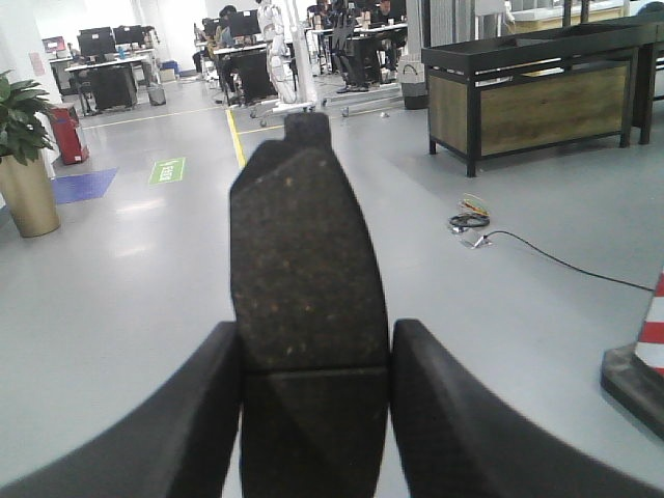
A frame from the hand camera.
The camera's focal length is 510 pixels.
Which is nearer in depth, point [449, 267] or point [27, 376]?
point [27, 376]

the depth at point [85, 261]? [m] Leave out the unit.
2.74

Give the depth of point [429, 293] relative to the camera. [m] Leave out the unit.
2.00

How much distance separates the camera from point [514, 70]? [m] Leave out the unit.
2.99

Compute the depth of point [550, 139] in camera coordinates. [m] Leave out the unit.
3.20

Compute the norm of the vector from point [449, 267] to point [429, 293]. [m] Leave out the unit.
0.22

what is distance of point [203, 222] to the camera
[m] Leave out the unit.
3.02

